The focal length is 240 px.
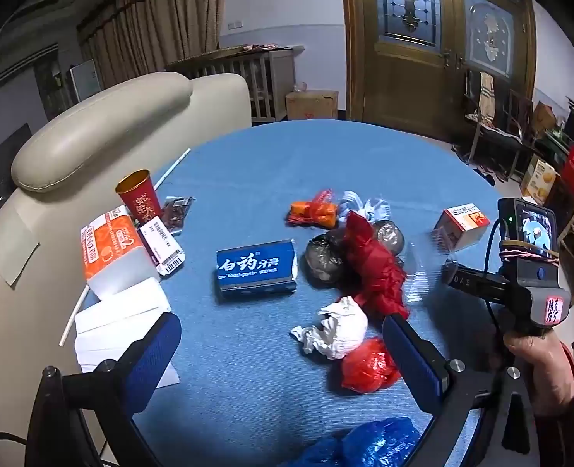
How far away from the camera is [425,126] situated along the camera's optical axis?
7.160ft

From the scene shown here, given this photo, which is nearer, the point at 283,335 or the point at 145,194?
the point at 283,335

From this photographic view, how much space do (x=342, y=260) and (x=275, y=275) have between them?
76mm

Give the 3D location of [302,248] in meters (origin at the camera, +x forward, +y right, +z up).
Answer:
(0.316, 0.021, -0.020)

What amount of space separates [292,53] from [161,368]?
2.67 m

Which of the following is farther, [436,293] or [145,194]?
[145,194]

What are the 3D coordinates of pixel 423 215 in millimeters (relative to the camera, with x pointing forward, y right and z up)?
(350, 229, 32)

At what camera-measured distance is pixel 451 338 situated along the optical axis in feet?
0.66

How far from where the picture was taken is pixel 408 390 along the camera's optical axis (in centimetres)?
17.0

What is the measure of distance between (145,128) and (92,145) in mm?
169

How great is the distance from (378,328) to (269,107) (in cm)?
213.4

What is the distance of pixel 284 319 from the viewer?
24.3 cm

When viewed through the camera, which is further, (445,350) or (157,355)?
(445,350)

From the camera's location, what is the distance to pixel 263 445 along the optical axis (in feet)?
0.48

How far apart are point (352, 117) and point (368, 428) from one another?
2.77 meters

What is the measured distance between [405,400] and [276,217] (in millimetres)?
303

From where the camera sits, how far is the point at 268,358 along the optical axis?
211 millimetres

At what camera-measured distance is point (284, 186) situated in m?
0.43

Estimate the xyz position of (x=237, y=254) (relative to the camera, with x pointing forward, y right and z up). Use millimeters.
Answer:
(262, -56, -23)

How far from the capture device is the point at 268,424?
161 millimetres

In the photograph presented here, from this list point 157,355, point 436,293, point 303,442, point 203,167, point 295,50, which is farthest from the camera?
point 295,50

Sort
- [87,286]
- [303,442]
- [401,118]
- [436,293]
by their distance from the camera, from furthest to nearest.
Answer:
[401,118]
[87,286]
[436,293]
[303,442]

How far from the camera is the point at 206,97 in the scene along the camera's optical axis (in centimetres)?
64.8
